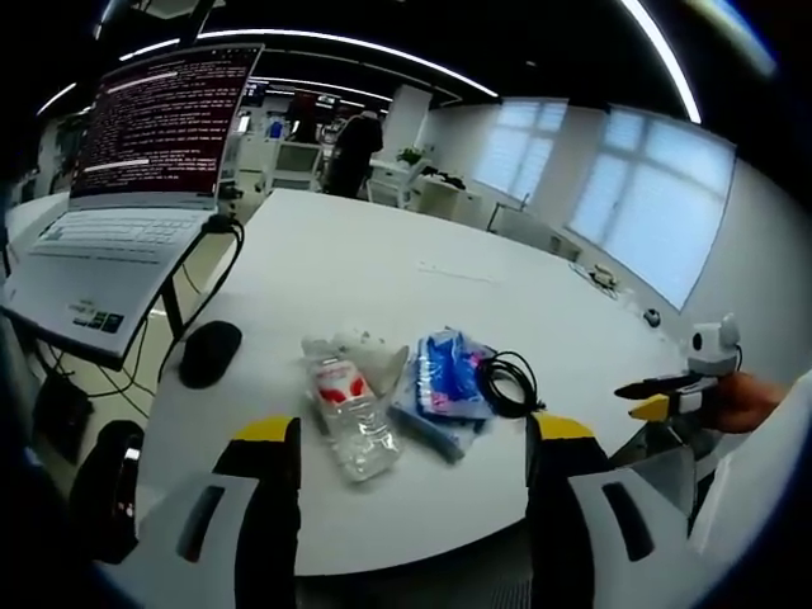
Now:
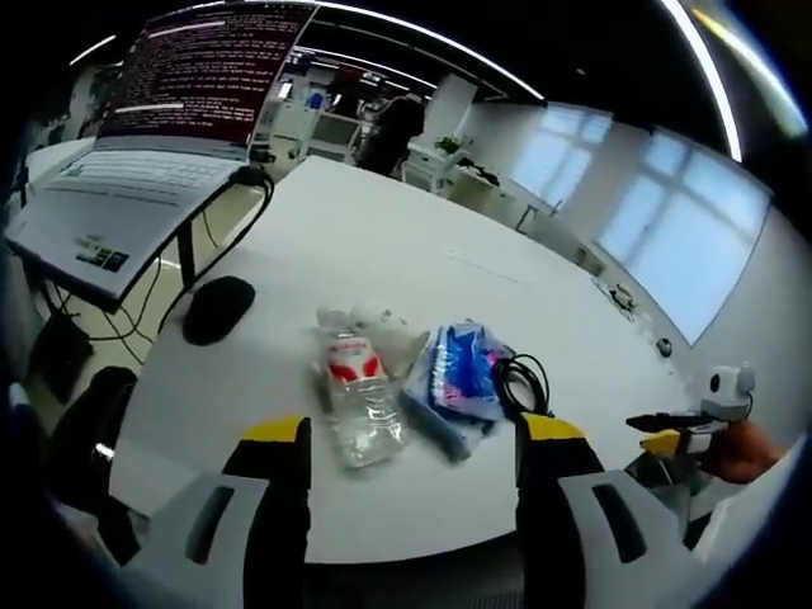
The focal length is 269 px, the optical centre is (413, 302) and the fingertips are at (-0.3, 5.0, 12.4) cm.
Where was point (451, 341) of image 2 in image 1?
[432, 351]
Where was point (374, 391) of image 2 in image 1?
[364, 408]
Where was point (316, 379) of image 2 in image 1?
[311, 406]
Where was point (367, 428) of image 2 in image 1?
[364, 443]
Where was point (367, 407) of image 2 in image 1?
[359, 424]
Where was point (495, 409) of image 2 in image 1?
[482, 407]
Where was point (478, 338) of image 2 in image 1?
[458, 343]
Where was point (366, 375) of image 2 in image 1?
[354, 394]
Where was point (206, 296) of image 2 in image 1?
[196, 341]
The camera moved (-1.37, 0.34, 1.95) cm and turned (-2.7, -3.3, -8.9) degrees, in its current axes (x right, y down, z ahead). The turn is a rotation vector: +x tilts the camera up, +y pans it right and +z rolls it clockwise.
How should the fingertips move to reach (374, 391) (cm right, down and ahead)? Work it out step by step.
Match in image 1: (364, 408)
Lens distortion: small
Without the rotation = (364, 408) rotated by (2.7, 3.3, 8.9) degrees = (366, 385)
Parallax in x = 366 − 374 = -8 px, too small to triangulate
Depth by eye ≈ 22.2 cm
Right of the camera ≈ -3.3 cm
Down from the camera ≈ 7.7 cm
Offset = (right, down, depth) − fingertips = (-3.3, 7.7, 22.2) − (-0.3, 5.0, 12.4) = (-3.0, 2.7, 9.8) cm
Between the fingers? no
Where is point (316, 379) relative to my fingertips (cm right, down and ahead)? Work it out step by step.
Match in image 1: (311, 406)
Lens distortion: small
Without the rotation = (311, 406) rotated by (2.7, 3.3, 8.9) degrees = (316, 375)
Parallax in y = 375 − 379 = -4 px, too small to triangulate
Depth by eye ≈ 25.7 cm
Right of the camera ≈ -10.0 cm
Down from the camera ≈ 8.1 cm
Offset = (right, down, depth) − fingertips = (-10.0, 8.1, 25.7) − (-0.3, 5.0, 12.4) = (-9.7, 3.1, 13.3) cm
Between the fingers? no
